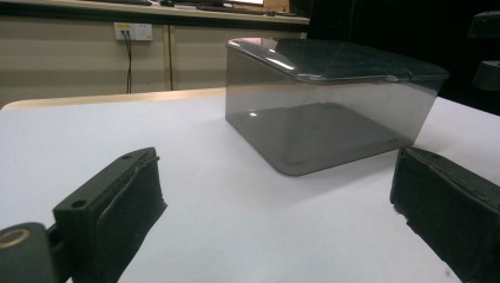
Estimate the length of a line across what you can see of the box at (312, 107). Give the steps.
Physical size ≈ 25.3 cm
Opposite edges: (227, 104), (428, 112)
Apparent size = √((428 − 227)² + (112 − 104)²) = 201 px
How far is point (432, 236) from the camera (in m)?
0.076
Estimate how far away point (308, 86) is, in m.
0.212
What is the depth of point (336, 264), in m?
0.176
